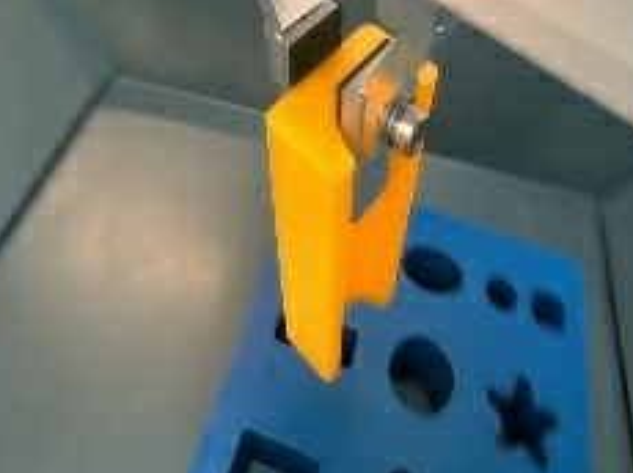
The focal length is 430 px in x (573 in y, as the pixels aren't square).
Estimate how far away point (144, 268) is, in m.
0.38
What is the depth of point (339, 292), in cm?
15.2
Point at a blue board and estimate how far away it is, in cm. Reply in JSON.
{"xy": [447, 466], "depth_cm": 25.9}
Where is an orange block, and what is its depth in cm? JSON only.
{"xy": [331, 262], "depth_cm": 13.9}
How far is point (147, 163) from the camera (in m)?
0.44
